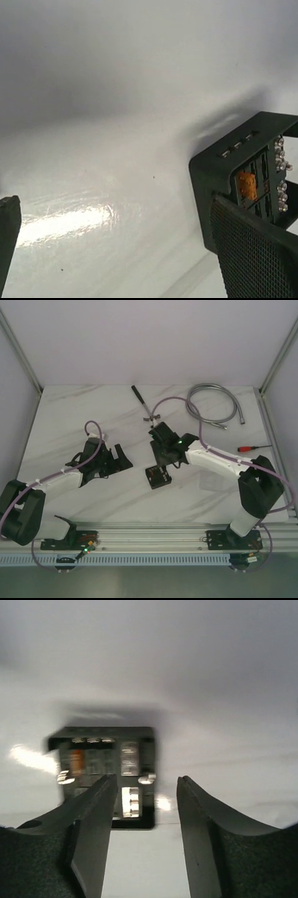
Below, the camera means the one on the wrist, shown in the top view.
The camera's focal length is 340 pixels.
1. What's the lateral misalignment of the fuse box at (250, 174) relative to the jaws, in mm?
right: 95 mm
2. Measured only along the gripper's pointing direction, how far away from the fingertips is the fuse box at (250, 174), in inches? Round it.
approximately 2 in
